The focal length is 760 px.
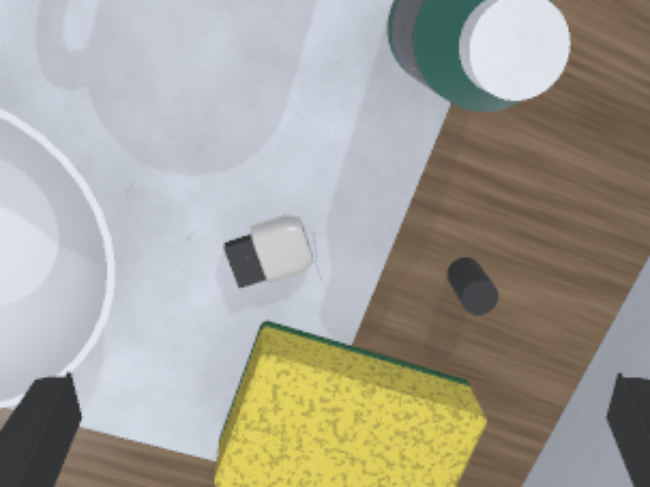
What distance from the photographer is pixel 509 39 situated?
8.67 inches

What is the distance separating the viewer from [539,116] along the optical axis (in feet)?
1.11

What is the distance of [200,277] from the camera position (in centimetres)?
35.4

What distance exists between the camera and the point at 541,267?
0.36 metres

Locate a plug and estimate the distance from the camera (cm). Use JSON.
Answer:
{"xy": [269, 252], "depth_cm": 33.2}

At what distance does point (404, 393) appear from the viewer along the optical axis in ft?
1.11

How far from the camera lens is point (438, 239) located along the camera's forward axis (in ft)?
1.17

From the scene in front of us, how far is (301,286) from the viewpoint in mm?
358

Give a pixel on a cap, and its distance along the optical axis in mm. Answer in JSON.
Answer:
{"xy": [473, 286], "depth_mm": 331}

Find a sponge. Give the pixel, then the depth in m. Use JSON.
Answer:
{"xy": [346, 432], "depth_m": 0.341}

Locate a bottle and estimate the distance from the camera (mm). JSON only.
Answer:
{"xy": [479, 35], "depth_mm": 219}

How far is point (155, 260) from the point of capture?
1.147ft
